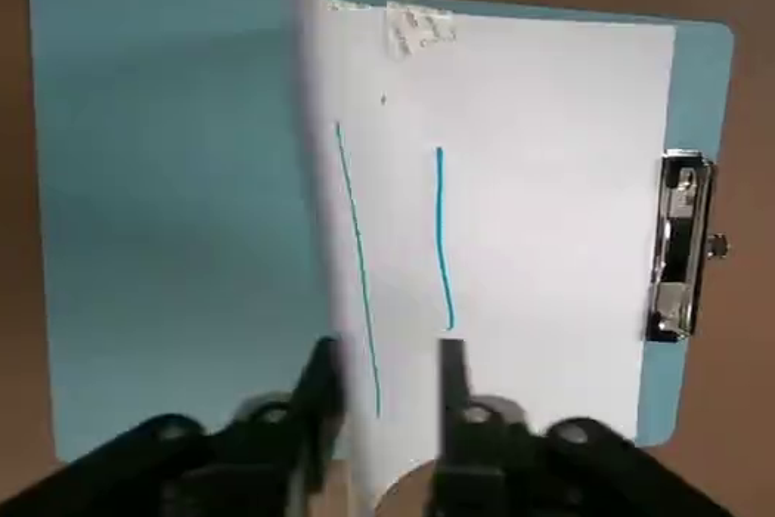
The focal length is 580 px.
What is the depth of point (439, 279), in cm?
26.5
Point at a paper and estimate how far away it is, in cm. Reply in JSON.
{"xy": [489, 164], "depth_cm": 26.2}
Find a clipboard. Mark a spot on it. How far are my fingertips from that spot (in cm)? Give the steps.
Where the fingertips would meet: at (394, 369), depth ≈ 15.6 cm
Clipboard: at (115, 34), depth ≈ 23.1 cm
Ahead = object depth - fingertip depth = 23.1 - 15.6 = 7.5 cm
Right of the fingertips ≈ -11.7 cm
Down from the fingertips ≈ -11.1 cm
Total distance = sqrt(ahead^2 + right^2 + down^2) = sqrt(7.5^2 + (-11.7)^2 + (-11.1)^2) = 17.8 cm
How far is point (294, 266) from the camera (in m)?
0.26
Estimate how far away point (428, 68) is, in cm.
25.0
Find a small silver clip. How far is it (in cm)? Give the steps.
Pixel: (682, 241)
Edge pixels: (682, 339), (699, 152)
Size in the image = sqrt((699 - 682)^2 + (339 - 152)^2) = 188 px
Actual size ≈ 9.7 cm
Depth = focal length * actual size / size in the image = 580 * 9.7 / 188 = 29.9 cm
